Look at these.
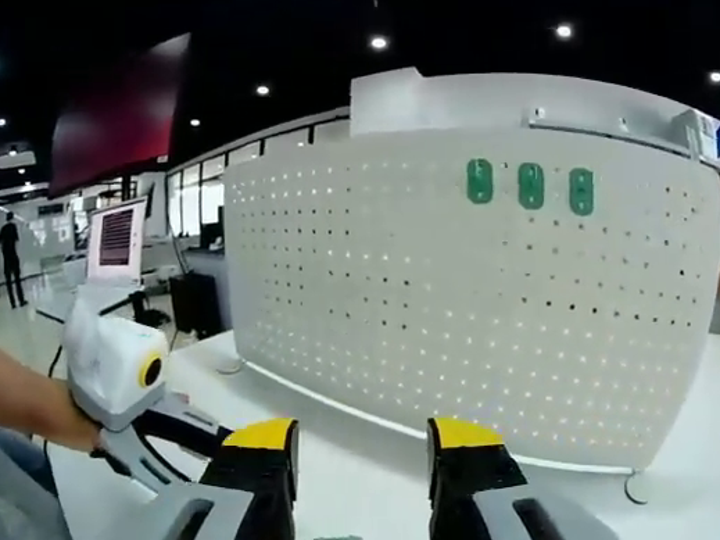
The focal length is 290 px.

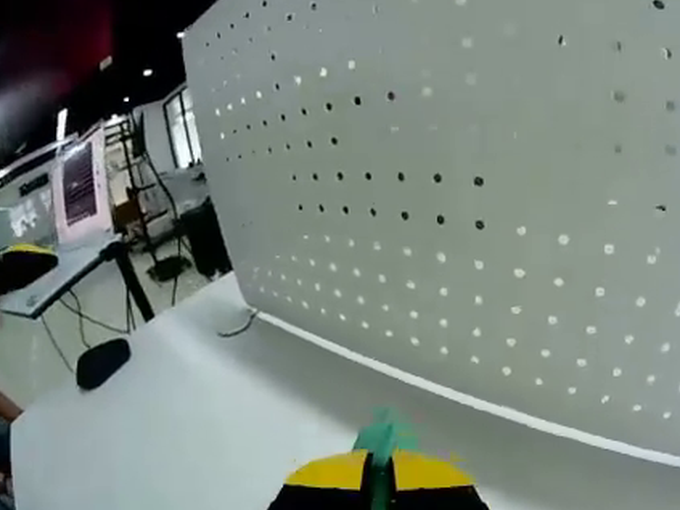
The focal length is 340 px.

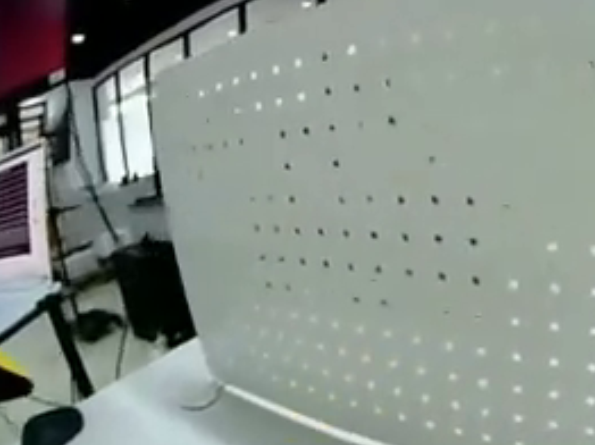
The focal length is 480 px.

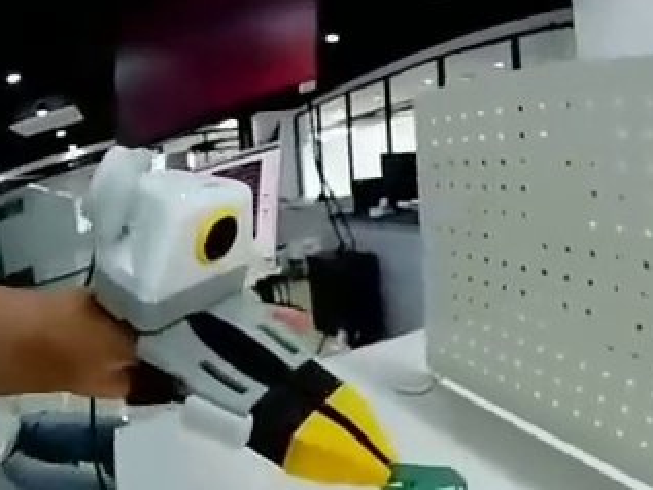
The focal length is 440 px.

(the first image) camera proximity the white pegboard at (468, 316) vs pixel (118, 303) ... The white pegboard at (468, 316).
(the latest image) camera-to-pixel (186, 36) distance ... 31 in.
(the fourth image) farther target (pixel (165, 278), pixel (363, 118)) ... Pixel (363, 118).
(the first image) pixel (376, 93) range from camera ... 101 in.
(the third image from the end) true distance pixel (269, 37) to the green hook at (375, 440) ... 11 in.
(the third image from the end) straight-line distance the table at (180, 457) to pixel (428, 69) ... 14 in.
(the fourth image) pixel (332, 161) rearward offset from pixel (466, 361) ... 226 in.
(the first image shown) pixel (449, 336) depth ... 12 in.
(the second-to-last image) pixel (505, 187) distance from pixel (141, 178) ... 213 in.
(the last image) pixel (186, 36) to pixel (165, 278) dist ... 31 in.
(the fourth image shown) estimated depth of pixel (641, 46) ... 75 in.
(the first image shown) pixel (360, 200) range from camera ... 13 in.
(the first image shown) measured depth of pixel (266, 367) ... 19 in.
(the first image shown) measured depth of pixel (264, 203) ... 17 in.
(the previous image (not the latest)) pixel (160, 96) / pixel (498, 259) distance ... 16 in.
